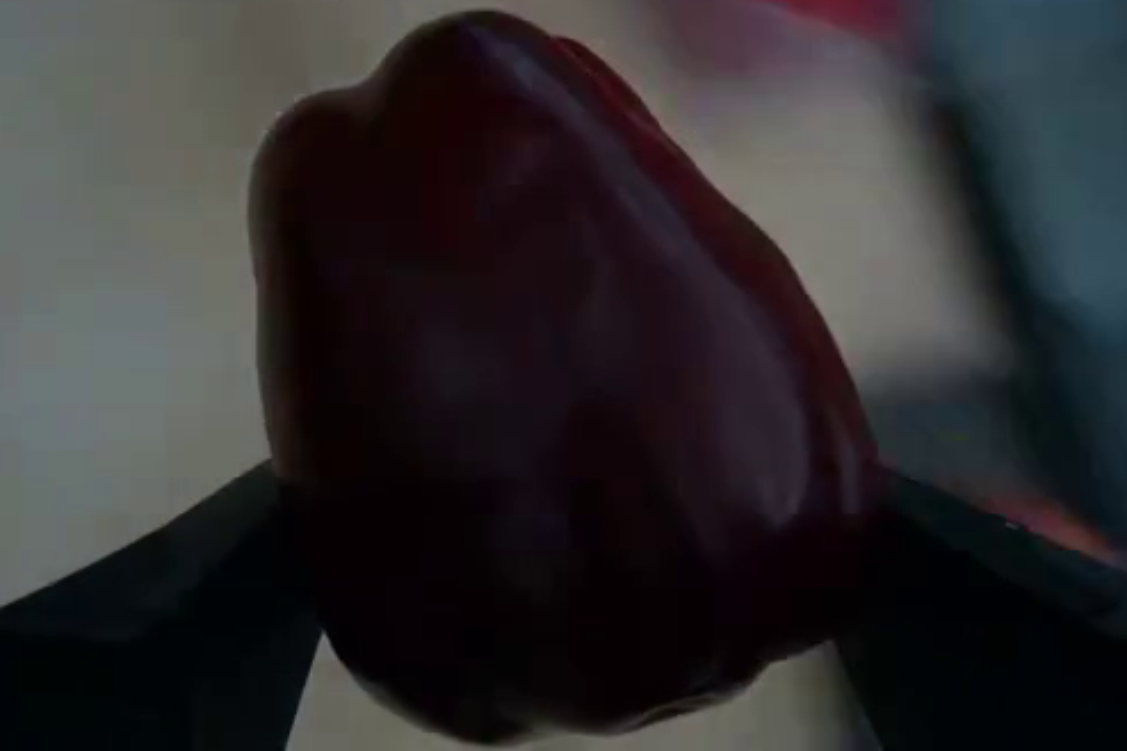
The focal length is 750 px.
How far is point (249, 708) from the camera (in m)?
0.075
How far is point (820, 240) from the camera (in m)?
0.297
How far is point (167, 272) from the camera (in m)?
0.217
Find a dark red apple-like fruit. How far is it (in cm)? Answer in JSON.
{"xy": [541, 364], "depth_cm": 7.3}
